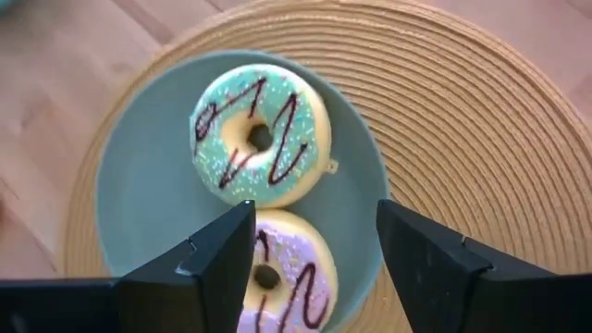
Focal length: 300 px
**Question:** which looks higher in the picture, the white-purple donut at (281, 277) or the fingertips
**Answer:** The fingertips

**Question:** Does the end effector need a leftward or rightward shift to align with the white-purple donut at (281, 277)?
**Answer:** Left

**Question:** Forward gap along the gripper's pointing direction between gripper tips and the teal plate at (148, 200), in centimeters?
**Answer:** About 8.7 centimeters

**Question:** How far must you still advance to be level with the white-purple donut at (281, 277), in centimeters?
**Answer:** About 3.5 centimeters

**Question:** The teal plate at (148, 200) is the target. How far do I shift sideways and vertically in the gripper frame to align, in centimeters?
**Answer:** Left 11.0 centimeters, then down 3.8 centimeters

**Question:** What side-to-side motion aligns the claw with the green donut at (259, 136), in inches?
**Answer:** Left 1.2 inches

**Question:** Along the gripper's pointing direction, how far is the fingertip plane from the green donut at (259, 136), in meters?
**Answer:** About 0.079 meters

